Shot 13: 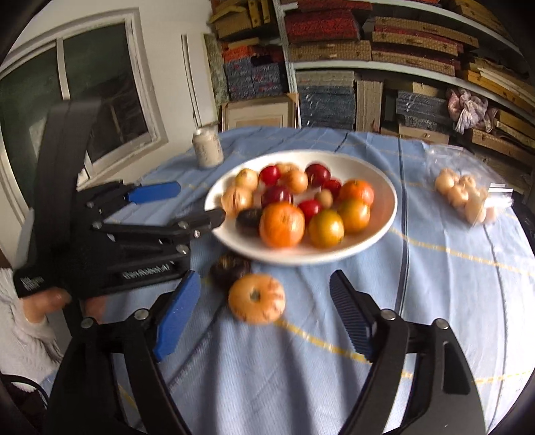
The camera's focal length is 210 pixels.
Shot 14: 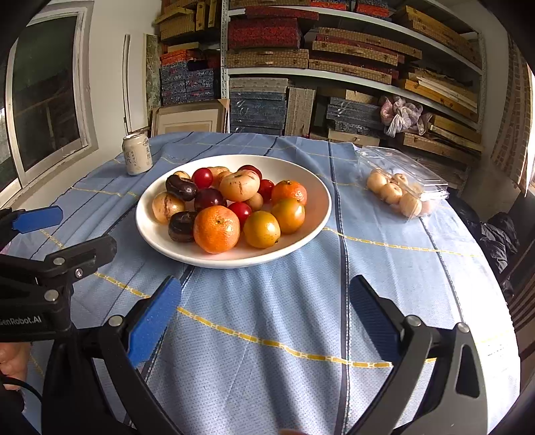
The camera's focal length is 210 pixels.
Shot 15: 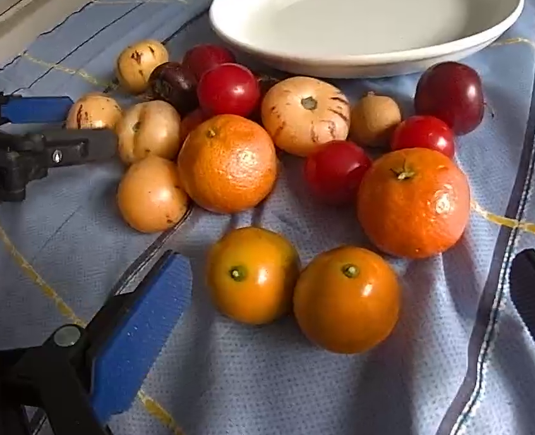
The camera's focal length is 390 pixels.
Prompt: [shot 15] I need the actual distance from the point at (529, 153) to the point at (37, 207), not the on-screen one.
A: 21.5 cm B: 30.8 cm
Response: B

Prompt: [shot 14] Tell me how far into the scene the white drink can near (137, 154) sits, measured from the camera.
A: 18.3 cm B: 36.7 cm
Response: B

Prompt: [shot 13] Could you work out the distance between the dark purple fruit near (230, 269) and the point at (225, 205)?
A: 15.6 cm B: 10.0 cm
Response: B

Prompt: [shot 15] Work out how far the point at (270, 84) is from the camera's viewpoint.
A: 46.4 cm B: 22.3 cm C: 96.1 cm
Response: B

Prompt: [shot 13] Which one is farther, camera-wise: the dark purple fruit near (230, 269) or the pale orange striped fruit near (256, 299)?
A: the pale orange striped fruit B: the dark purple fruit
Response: B

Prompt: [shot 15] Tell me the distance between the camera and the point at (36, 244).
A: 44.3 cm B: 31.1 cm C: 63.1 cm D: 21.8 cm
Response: D

